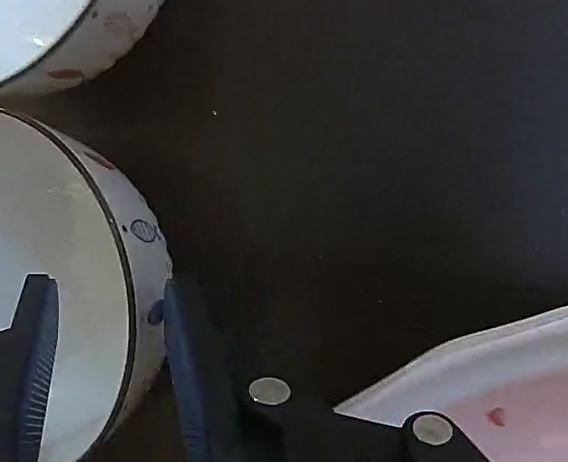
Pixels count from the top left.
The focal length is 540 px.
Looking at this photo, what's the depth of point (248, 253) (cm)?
Roughly 17.4 centimetres from the viewpoint.
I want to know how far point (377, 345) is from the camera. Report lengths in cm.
I'd estimate 16.7 centimetres.
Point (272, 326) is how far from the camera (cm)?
The camera is 17.3 centimetres from point (272, 326).
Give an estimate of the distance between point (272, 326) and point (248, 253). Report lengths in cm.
2.5 centimetres
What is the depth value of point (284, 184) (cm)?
That's 17.0 centimetres.
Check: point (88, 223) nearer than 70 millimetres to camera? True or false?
false
